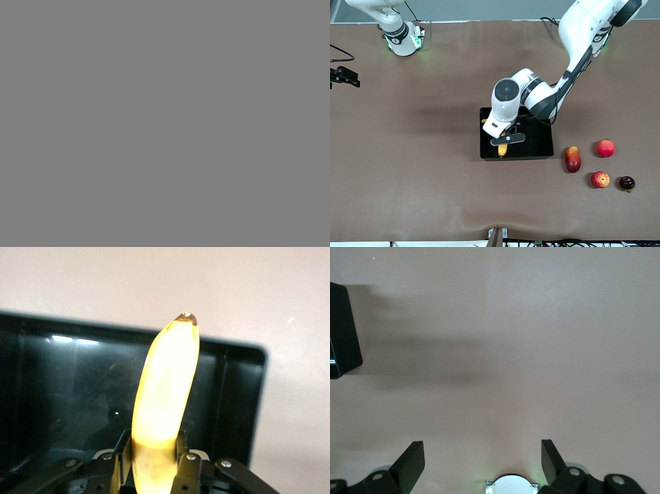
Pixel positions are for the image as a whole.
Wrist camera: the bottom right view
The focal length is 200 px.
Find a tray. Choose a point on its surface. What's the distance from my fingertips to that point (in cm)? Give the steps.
Where the fingertips would meet: pixel (483, 443), depth ≈ 16.4 cm
Tray: pixel (343, 329), depth ≈ 51.7 cm
Forward = object depth − fingertip depth = 51.7 − 16.4 = 35.3 cm
Right of the fingertips ≈ -39.0 cm
Down from the fingertips ≈ -17.0 cm
Straight-line distance = √(forward² + right² + down²) = √(35.3² + (-39.0)² + (-17.0)²) = 55.3 cm
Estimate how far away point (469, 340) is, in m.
0.56
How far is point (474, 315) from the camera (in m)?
0.54
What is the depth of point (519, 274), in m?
0.51
